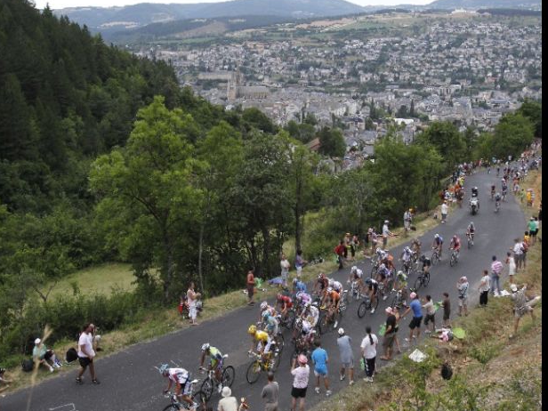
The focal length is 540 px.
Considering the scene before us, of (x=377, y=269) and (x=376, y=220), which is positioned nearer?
(x=377, y=269)

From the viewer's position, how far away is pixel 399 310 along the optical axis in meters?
18.8

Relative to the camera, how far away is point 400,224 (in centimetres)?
3954

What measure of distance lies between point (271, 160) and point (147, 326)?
10.4 m

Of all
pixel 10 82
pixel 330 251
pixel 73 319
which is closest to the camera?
pixel 73 319

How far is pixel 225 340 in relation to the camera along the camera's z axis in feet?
55.8

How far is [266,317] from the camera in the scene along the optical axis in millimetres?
14794

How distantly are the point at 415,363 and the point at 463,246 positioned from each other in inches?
723

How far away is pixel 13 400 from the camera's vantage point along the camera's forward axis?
42.9 ft

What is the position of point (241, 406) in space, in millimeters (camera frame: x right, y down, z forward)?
(-753, 4642, 12579)

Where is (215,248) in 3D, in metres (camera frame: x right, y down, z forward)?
(-2.89, 2.14, 26.93)

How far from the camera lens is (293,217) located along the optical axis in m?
27.5

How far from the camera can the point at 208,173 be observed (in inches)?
950

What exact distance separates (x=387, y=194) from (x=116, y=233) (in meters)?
22.6

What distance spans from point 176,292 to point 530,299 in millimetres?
14512

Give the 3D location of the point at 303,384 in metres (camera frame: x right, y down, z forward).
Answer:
(0.68, 4.10, 12.48)

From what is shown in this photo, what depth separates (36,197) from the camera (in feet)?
168

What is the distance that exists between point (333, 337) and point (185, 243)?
1077 cm

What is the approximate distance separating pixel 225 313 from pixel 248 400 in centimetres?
585

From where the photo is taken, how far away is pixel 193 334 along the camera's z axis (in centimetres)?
1734

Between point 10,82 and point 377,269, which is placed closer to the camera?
point 377,269

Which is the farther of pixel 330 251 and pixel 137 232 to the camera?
pixel 330 251

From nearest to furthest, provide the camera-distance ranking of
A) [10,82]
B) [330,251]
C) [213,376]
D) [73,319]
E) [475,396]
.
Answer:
[475,396] → [213,376] → [73,319] → [330,251] → [10,82]
